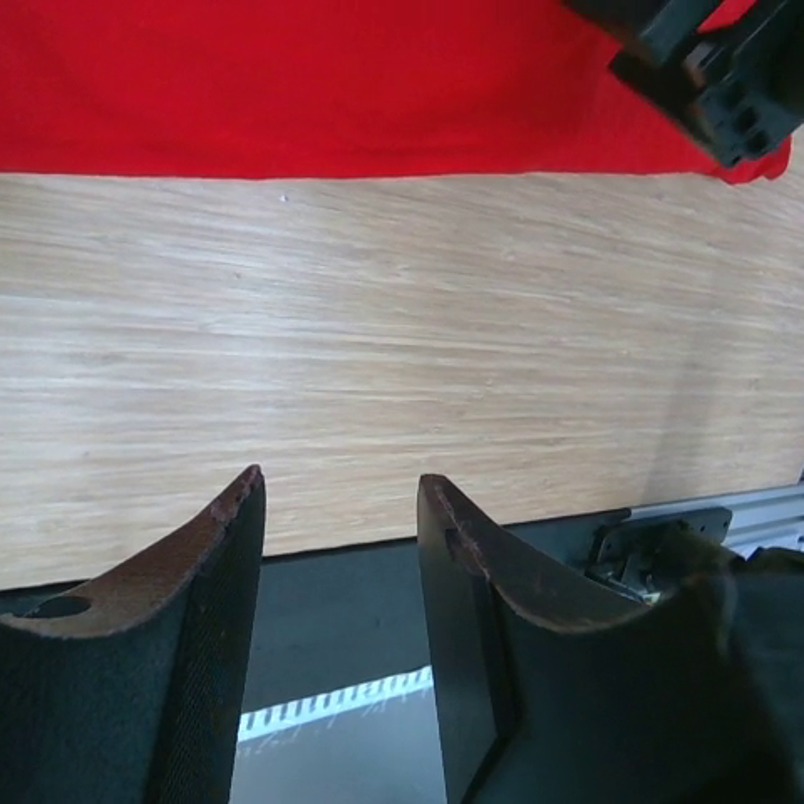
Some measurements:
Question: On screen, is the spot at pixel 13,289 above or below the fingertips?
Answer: above

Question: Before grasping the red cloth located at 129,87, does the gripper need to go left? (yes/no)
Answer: yes

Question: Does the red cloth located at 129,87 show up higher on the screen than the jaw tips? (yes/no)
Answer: yes

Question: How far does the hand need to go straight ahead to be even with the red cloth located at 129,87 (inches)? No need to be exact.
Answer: 7

